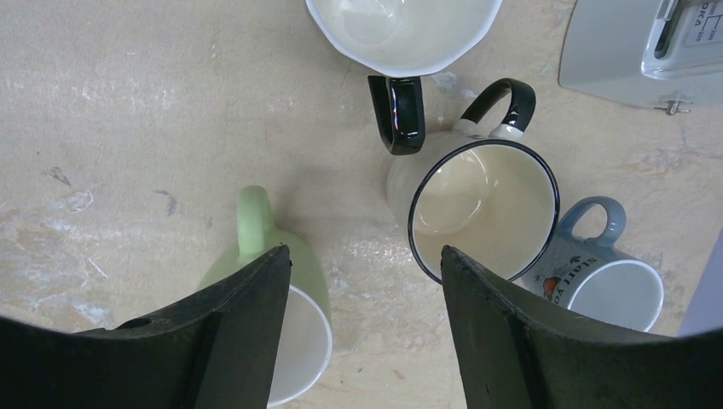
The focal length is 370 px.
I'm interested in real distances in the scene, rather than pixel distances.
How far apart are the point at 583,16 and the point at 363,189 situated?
0.195 metres

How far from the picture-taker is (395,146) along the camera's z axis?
176 mm

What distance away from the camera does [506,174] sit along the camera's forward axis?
0.245 m

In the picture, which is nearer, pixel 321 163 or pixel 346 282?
pixel 321 163

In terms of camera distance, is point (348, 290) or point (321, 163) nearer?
point (321, 163)

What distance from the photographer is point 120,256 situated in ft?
0.884

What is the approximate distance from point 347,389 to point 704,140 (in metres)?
0.376

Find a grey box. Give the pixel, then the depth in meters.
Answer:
[639,51], 0.214 meters

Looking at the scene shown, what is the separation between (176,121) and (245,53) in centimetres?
6.5

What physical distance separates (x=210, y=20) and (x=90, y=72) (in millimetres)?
83

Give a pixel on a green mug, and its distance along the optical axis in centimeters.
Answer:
(311, 280), 21.0 centimeters

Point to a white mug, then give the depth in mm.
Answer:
[401, 29], 249 mm

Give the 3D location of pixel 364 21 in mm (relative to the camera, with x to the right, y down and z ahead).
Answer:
(-3, -125, 245)

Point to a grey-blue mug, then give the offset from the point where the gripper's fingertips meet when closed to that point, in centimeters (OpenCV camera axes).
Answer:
(610, 280), offset (17.6, 2.5, 11.5)

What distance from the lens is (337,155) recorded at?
26.9 cm

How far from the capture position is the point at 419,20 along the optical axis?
241 millimetres

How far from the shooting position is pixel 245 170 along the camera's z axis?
0.264 meters

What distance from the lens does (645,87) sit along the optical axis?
0.767 ft

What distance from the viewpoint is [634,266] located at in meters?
0.235

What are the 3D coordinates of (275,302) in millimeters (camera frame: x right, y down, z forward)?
(-31, 32, 125)

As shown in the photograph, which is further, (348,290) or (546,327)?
(348,290)
